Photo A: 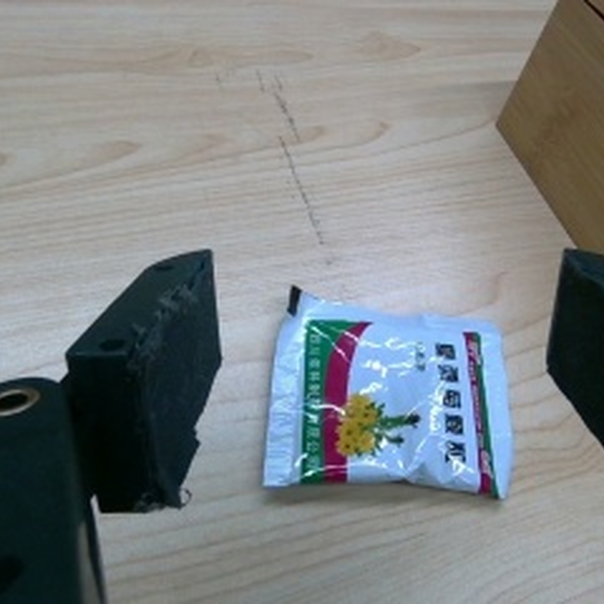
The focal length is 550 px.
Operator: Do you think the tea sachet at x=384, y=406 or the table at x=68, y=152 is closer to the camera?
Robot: the tea sachet
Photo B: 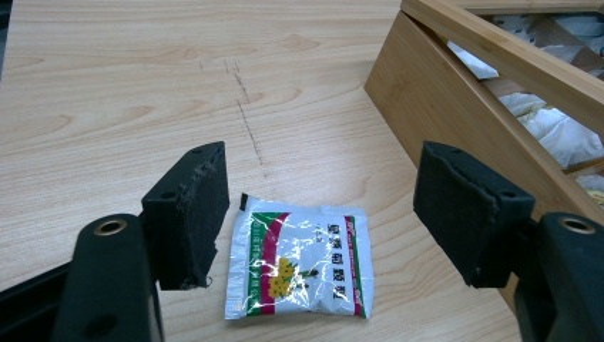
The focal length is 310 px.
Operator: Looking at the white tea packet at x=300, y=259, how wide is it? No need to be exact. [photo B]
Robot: 3in
